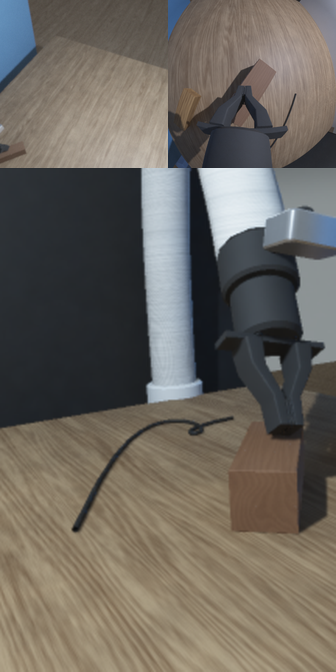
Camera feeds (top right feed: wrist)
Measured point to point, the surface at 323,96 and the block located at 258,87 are 15.4in apart.
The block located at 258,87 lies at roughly 5.9in from the camera.
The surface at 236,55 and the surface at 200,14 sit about 10.7in from each other.
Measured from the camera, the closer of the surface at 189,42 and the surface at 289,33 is the surface at 189,42.
